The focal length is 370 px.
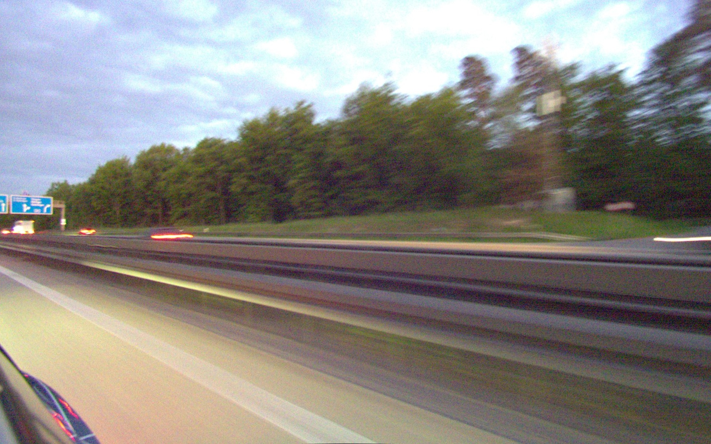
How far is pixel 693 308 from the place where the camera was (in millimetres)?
3198

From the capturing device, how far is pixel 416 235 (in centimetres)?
3366

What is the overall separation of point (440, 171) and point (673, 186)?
33.1 metres

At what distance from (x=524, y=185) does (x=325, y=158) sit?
2863 cm

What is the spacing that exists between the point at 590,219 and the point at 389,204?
65.2ft

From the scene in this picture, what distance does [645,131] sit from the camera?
173 feet

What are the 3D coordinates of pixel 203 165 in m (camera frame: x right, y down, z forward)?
(-27.88, -10.30, 70.31)

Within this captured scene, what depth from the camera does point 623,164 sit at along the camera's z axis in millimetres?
51627

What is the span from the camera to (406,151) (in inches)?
1634

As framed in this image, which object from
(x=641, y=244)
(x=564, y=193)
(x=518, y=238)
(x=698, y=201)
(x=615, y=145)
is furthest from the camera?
(x=615, y=145)

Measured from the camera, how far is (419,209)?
42.8 meters

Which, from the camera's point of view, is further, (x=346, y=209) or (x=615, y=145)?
(x=615, y=145)

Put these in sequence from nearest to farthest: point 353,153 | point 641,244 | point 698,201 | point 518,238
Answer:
1. point 641,244
2. point 518,238
3. point 353,153
4. point 698,201

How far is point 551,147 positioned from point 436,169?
1610 centimetres

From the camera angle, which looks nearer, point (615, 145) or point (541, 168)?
point (541, 168)

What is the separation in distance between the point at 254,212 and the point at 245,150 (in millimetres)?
10820

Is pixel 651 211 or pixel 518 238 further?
pixel 651 211

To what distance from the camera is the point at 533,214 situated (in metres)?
31.9

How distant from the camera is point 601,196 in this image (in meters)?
50.8

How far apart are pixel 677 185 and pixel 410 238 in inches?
1583

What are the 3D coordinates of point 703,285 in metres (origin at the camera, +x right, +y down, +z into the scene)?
(2.10, 0.37, 2.20)

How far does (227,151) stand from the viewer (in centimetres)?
6462

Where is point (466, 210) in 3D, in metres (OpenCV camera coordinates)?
(12.80, -1.07, 40.80)
